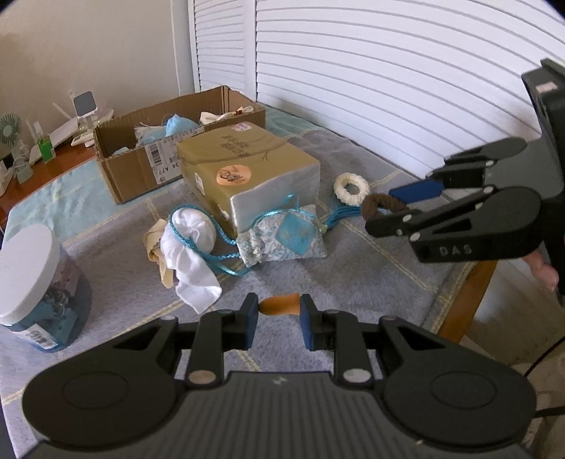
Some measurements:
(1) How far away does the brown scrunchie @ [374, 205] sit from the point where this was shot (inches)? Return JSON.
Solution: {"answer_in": 8.2}
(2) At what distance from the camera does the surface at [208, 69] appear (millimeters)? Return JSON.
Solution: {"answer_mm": 736}
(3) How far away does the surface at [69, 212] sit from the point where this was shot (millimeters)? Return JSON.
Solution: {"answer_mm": 278}
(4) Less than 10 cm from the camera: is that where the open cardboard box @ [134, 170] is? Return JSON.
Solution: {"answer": false}
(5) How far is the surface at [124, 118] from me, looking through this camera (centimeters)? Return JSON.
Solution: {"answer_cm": 32.2}
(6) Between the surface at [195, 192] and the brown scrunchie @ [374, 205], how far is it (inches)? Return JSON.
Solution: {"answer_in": 7.4}
